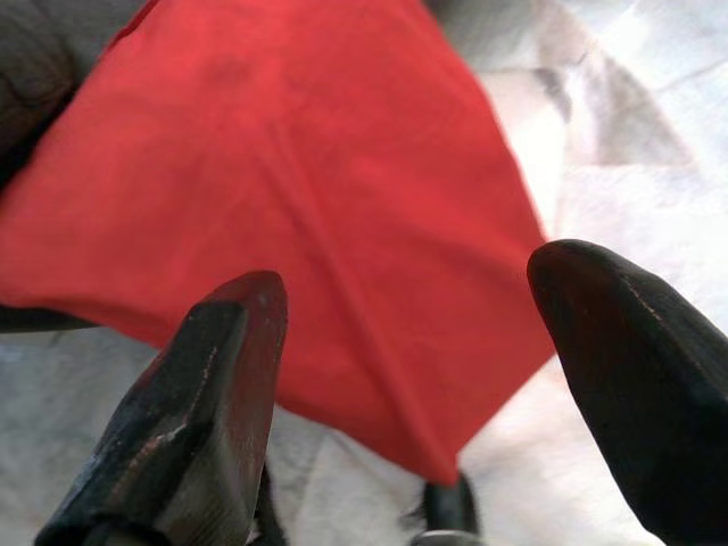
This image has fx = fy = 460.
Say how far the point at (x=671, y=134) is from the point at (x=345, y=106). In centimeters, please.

roughly 56.8cm

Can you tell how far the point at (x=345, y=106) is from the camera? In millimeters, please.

roughly 317mm

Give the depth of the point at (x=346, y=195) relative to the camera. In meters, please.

roughly 0.336m

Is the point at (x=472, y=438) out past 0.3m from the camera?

yep

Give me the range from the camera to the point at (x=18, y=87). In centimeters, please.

roughly 27.7cm

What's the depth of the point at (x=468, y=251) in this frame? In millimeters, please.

roughly 402mm

